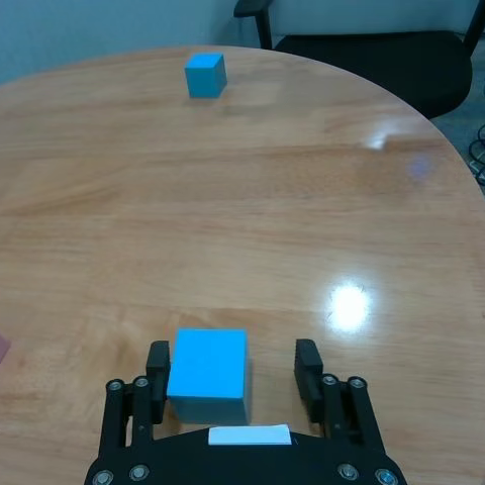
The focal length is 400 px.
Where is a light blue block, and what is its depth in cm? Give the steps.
Location: (208, 375)
Edges: (168, 376), (248, 376)
Size in pixels = 248 − 168 = 80 px
True size ≈ 3.1 cm
Depth = focal length × true size ÷ size in pixels = 400 × 3.1 ÷ 80 = 15.5 cm
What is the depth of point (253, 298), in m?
0.216
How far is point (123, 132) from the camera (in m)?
0.363
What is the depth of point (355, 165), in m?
0.279
